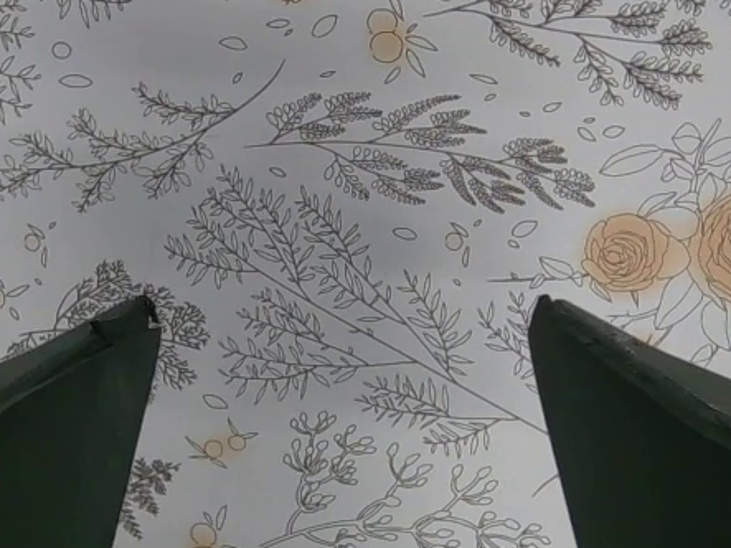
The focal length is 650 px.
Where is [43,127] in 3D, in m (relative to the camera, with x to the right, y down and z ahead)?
(-0.110, -0.050, 0.216)

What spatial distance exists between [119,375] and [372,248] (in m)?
0.11

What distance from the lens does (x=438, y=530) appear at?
0.769ft

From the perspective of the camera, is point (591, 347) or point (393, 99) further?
point (393, 99)

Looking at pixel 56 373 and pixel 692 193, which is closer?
pixel 56 373

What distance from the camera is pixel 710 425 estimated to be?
78 millimetres

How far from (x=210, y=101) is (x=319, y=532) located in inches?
6.14

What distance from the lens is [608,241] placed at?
8.44 inches

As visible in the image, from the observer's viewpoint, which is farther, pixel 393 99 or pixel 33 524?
pixel 393 99

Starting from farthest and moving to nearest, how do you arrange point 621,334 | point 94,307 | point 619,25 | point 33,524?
1. point 94,307
2. point 619,25
3. point 621,334
4. point 33,524

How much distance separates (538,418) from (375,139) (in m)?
0.11

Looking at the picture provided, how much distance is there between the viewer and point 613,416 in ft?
0.34

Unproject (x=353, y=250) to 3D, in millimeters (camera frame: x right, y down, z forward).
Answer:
(-4, -8, 218)

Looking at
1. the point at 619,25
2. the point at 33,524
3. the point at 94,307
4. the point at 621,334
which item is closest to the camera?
the point at 33,524

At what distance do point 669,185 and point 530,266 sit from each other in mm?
51

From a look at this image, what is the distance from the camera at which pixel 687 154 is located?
0.21 m

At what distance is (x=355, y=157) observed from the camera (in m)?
0.21

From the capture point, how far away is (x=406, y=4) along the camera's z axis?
0.20 metres

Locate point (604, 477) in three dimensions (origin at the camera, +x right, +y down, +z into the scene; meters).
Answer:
(0.039, 0.033, 0.109)

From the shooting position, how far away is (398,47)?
0.21 m

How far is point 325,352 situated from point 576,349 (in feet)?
0.39

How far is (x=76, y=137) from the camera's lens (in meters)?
0.22

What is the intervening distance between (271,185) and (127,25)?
72mm
